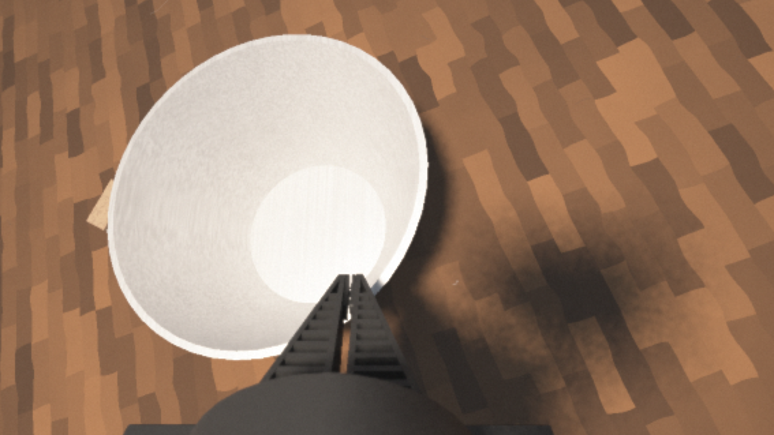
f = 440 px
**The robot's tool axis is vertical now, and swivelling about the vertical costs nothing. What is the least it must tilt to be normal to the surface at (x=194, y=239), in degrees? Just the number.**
67

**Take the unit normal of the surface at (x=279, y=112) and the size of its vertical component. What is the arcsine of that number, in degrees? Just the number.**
22

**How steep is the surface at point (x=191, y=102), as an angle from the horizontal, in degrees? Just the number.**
73

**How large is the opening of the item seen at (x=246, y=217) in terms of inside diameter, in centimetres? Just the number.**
15.3

